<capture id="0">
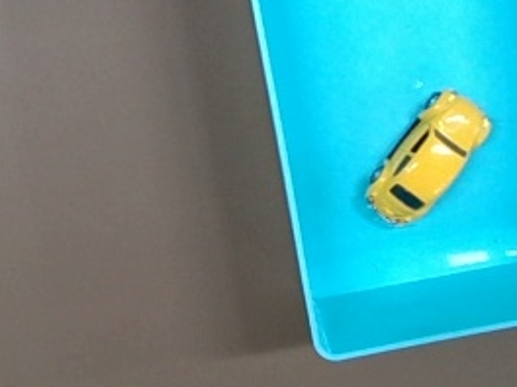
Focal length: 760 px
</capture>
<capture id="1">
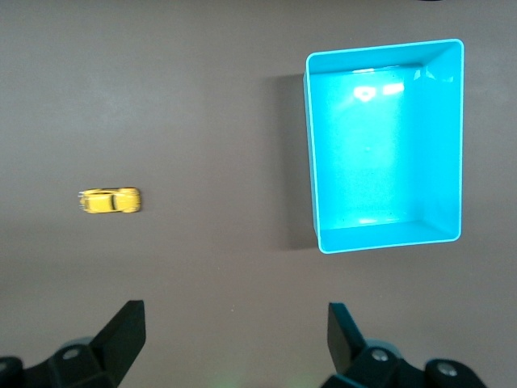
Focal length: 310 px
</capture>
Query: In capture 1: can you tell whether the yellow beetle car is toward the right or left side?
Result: Left.
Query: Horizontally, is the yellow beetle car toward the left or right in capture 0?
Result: Right.
